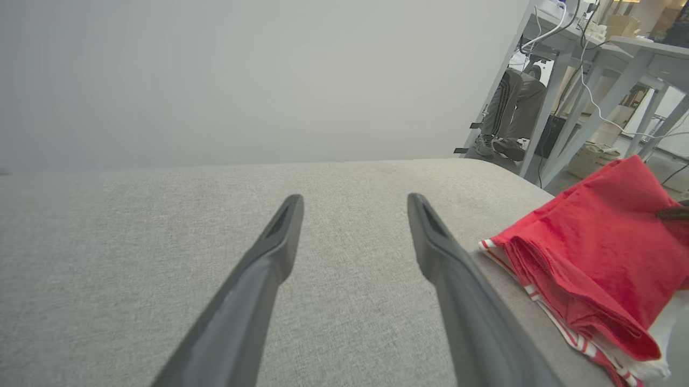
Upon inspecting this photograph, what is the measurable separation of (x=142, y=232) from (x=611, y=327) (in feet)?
1.499

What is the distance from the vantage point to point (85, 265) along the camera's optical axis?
202 mm

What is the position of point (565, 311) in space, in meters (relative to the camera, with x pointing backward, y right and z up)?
(-0.258, 0.227, -0.131)

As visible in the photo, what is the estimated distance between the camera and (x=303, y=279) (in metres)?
0.231

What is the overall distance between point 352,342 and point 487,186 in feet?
1.348

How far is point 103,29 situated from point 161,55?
8.9 centimetres

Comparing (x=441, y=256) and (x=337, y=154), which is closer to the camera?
(x=441, y=256)

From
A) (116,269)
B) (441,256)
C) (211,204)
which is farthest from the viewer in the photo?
(211,204)

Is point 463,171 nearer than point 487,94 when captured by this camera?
Yes

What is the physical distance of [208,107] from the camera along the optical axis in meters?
0.543

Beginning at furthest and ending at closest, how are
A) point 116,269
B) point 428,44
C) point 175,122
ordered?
1. point 428,44
2. point 175,122
3. point 116,269

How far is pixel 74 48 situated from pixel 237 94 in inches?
10.63

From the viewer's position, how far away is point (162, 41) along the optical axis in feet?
1.496

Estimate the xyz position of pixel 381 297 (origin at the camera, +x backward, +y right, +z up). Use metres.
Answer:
(-0.230, 0.033, -0.100)

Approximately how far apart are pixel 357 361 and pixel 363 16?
0.610 metres

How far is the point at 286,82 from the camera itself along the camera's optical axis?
572mm

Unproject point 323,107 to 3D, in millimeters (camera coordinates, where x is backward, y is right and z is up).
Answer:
(-637, -48, 187)

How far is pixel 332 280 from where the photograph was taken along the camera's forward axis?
0.773ft

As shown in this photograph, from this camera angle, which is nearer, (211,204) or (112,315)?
(112,315)

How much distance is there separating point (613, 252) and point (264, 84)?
61.8 centimetres

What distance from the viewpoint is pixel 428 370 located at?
18.9cm

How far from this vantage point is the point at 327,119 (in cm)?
65.6

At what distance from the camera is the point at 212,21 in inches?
18.40
